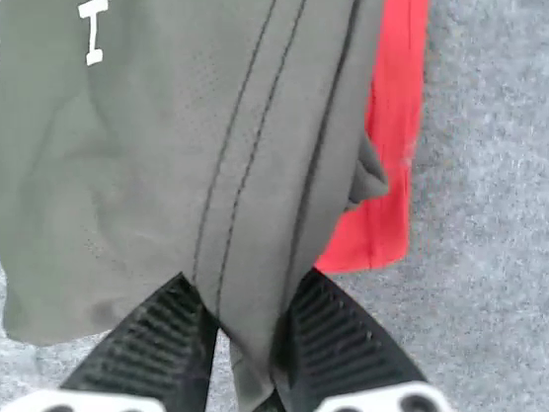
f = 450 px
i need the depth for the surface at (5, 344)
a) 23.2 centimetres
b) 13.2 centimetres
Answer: a
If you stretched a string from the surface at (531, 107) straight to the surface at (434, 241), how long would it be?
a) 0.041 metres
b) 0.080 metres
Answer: b
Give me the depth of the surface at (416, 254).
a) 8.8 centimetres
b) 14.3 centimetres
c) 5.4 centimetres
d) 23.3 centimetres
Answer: d
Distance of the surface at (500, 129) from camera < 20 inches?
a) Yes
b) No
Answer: a
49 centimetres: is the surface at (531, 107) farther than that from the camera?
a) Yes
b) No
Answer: b
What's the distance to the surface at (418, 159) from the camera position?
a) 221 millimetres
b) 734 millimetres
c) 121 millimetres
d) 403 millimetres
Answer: a
